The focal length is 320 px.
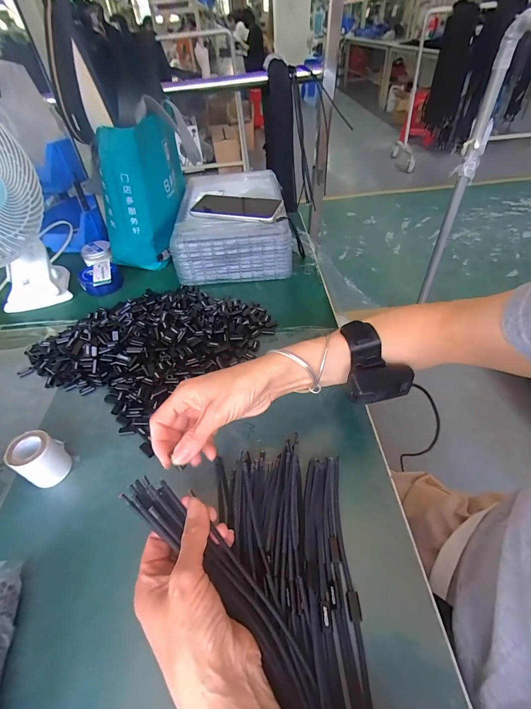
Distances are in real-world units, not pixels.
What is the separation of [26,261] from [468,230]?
2.615 m

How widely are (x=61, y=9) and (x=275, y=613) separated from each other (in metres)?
0.718

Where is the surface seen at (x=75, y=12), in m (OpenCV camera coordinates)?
(-0.269, -0.485, 0.458)

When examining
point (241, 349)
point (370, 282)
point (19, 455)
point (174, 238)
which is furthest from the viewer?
point (370, 282)

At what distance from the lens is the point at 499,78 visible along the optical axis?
834mm

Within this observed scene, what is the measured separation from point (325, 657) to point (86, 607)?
204 mm

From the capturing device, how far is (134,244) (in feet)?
2.021

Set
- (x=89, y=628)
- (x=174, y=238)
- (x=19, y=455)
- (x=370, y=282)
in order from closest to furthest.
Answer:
1. (x=89, y=628)
2. (x=19, y=455)
3. (x=174, y=238)
4. (x=370, y=282)

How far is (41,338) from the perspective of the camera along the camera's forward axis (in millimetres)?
532

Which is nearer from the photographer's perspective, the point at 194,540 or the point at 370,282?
the point at 194,540

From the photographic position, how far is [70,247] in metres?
0.703

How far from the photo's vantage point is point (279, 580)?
26.5 centimetres

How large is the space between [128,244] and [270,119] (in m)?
0.727

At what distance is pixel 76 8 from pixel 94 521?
2.213 feet

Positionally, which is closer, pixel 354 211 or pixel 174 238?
pixel 174 238

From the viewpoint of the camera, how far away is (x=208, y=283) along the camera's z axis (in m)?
0.605

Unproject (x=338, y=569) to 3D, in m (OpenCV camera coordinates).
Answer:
(0.064, 0.188, 0.282)

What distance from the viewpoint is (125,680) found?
9.67 inches

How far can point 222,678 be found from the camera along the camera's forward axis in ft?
0.612

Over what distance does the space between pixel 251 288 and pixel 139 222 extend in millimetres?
233

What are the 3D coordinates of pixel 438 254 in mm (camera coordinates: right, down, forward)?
(687, -397, 1279)

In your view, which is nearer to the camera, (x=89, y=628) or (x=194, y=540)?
(x=194, y=540)

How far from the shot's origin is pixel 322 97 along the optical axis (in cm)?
95.2
